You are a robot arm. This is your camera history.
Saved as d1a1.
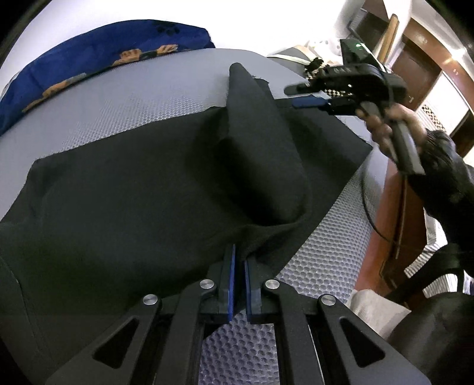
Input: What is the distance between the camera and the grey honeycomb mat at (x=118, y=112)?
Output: Its depth is about 18.6 centimeters.
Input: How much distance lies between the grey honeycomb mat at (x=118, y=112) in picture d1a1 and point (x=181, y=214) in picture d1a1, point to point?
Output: Roughly 17.8 centimeters in a straight line.
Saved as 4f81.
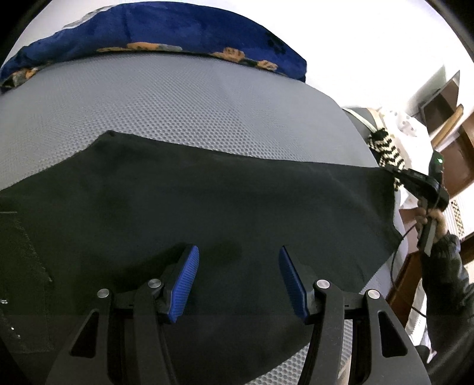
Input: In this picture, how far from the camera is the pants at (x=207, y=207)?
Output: Depth: 15.0 centimeters.
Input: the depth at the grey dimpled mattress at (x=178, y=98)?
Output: The grey dimpled mattress at (x=178, y=98) sits about 20.3 centimeters away.
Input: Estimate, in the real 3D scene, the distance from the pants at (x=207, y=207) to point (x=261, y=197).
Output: roughly 5.6 centimeters
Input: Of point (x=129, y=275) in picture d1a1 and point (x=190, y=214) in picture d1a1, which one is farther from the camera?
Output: Point (x=190, y=214) in picture d1a1 is farther.
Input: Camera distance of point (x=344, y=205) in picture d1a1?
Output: Maybe 19.5 centimeters.
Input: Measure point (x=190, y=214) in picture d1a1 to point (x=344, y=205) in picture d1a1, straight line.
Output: Best guess: 17.7 centimeters.
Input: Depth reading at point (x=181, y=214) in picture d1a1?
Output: It's 13.8 centimeters away.
